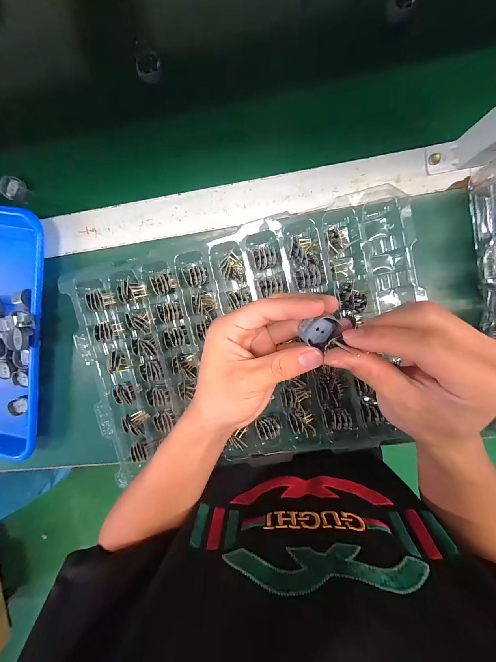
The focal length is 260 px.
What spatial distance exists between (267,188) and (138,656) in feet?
1.40

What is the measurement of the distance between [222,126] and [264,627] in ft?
2.39

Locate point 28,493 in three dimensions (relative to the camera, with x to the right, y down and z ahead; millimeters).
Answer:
(-753, 558, 908)

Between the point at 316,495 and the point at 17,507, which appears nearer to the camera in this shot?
the point at 316,495

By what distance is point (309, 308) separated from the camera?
0.17 meters

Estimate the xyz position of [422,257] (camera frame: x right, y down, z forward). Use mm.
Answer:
(222, -94, 337)

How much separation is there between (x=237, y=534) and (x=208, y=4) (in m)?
0.76

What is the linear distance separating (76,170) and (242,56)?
36.3 centimetres

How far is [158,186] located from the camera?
51.7cm

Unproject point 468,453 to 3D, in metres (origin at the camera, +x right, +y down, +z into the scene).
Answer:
(0.162, 0.090, 0.194)

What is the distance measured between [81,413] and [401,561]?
1.341ft

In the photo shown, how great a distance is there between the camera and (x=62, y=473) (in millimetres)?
1055

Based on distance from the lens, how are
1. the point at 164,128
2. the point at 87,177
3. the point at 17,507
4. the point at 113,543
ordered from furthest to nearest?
1. the point at 17,507
2. the point at 164,128
3. the point at 87,177
4. the point at 113,543

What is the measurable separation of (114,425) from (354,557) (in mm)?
297

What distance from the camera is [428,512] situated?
267 millimetres

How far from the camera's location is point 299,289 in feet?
1.00

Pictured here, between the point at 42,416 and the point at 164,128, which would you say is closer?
the point at 42,416

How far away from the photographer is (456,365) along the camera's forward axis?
140mm

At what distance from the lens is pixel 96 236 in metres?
0.34

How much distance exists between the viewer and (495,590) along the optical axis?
8.18 inches

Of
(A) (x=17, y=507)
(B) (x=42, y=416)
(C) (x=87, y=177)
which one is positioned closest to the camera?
(B) (x=42, y=416)

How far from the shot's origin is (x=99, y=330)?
0.34 meters
